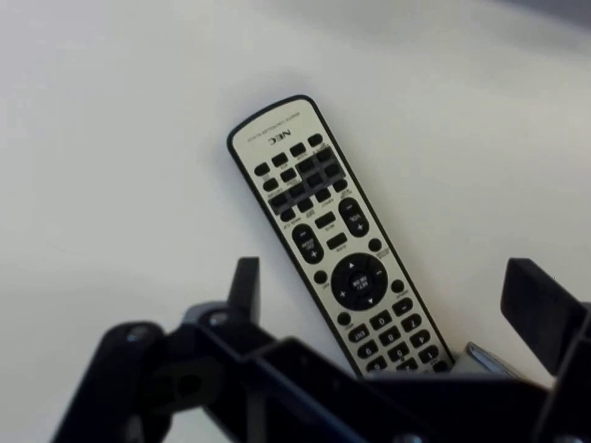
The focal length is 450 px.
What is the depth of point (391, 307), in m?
0.248
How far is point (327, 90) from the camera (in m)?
0.252
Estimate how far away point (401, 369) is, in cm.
24.9
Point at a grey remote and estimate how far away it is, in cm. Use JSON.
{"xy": [285, 151], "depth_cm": 24.2}
